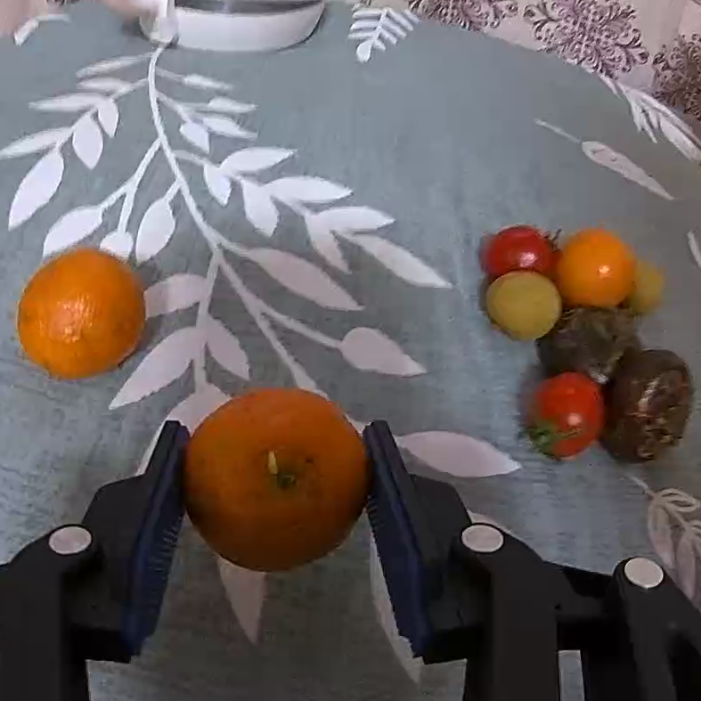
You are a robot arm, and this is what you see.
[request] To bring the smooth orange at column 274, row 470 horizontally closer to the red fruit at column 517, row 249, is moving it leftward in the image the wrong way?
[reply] yes
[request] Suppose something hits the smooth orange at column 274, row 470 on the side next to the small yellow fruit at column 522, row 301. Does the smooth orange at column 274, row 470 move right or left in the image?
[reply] left
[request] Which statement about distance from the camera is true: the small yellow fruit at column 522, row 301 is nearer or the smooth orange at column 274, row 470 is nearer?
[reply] the smooth orange is nearer
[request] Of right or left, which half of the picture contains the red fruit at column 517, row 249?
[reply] right
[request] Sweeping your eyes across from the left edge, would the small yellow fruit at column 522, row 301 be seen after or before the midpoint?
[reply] after
